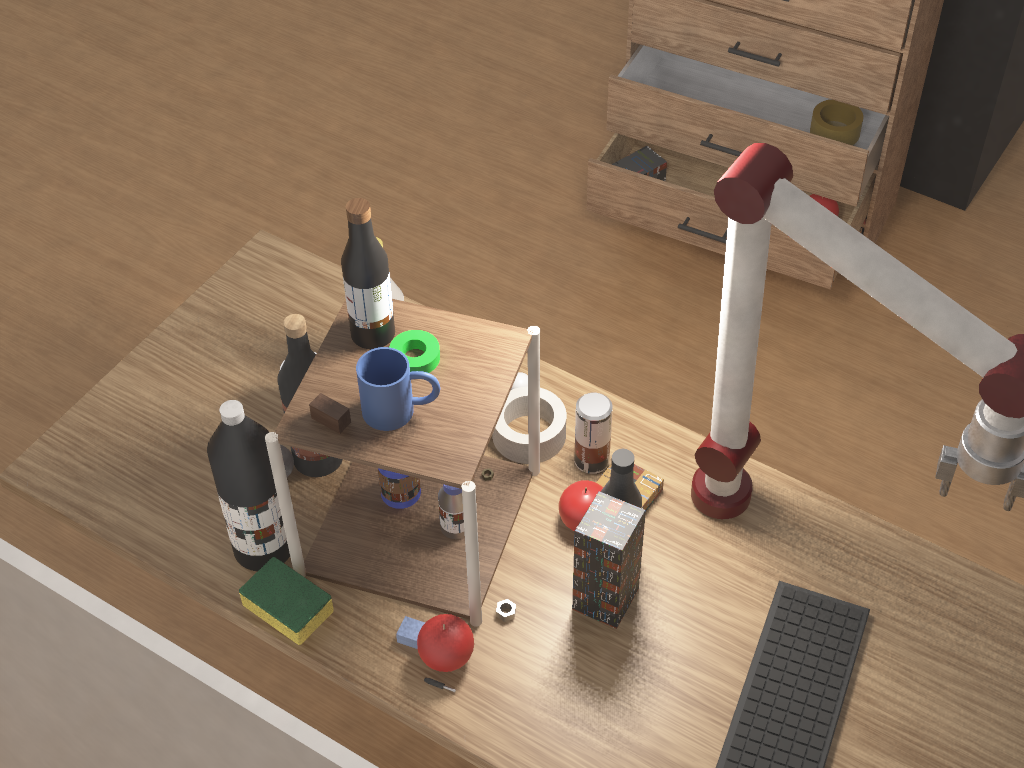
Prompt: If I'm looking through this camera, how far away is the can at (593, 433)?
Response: 223 cm

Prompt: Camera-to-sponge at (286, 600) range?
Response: 212 cm

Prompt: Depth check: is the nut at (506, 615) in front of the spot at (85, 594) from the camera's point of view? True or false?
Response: false

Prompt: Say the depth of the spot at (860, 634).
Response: 210 cm

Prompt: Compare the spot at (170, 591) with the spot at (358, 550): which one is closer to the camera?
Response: the spot at (358, 550)

